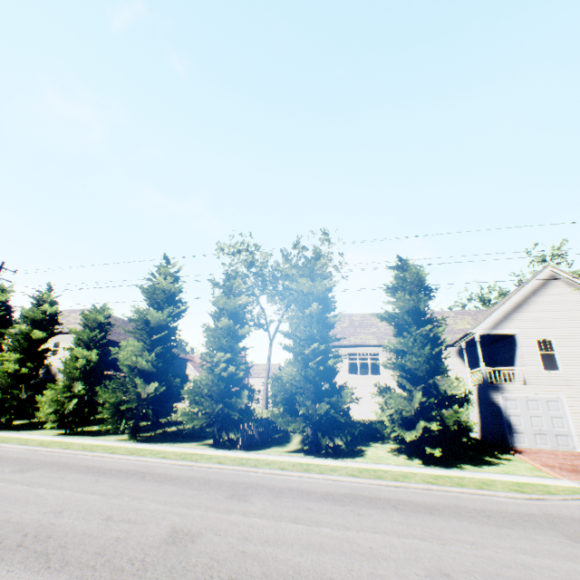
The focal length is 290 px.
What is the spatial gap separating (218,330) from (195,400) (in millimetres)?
4228

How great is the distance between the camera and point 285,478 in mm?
10398

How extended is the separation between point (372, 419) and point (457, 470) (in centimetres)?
1187

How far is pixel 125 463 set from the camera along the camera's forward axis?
38.2ft

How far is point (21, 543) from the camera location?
518cm

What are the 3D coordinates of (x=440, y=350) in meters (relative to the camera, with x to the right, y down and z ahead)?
(7.76, 3.10, 14.91)

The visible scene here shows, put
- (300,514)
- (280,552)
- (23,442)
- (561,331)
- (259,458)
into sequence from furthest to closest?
(561,331) > (23,442) > (259,458) > (300,514) > (280,552)

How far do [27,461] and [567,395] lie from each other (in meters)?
27.3

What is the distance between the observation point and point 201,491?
8477 millimetres

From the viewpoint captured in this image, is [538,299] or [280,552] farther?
[538,299]

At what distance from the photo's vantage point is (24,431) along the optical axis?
63.4 ft

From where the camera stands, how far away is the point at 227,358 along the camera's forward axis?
17375 mm

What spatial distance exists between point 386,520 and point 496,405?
15230 millimetres

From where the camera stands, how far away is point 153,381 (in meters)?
19.0

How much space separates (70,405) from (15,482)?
11.7 m

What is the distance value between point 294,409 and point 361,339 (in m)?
12.4

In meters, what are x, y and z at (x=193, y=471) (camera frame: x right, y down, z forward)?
(-3.59, 6.75, 10.77)

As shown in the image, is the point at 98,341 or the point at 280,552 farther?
the point at 98,341

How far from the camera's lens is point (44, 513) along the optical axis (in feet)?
21.4

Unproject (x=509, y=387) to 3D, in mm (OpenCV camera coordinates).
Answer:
(13664, 6057, 18031)

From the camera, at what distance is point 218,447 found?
16.3 meters

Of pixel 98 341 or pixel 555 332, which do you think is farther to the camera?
pixel 98 341

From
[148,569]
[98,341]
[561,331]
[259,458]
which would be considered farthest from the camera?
[98,341]
